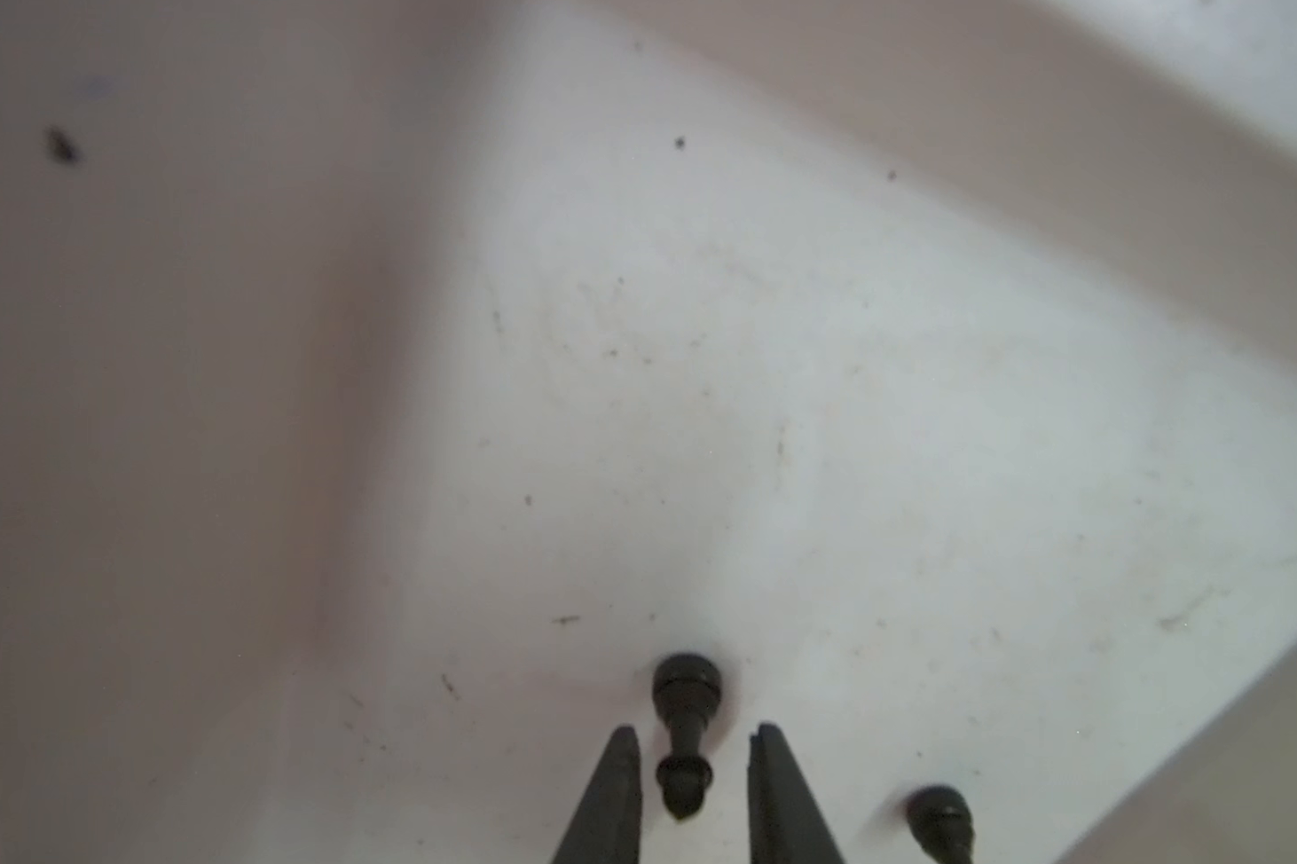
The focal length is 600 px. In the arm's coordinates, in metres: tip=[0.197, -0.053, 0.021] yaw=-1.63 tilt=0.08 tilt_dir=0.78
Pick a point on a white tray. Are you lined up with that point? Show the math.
White tray: pixel (846, 320)
Where the gripper would land: (683, 775)
Gap right in the picture ≈ 0.020 m
Gap up in the picture ≈ 0.065 m
Picture right, in the arm's axes = (cos(yaw), sin(yaw)) = (cos(-1.63), sin(-1.63)) = (-0.059, -0.998)
Picture up, in the arm's axes = (-sin(yaw), cos(yaw)) = (0.998, -0.059)
Move = gap right × picture right + gap up × picture up = 0.020 × (-0.059, -0.998) + 0.065 × (0.998, -0.059) = (0.064, -0.024) m
New position = tip + move = (0.197, -0.053) + (0.064, -0.024) = (0.261, -0.077) m
Length of the move = √(0.064² + (-0.024)²) = 0.068 m
Lined up (within 0.02 m)? 0.068 ≥ 0.02, so no
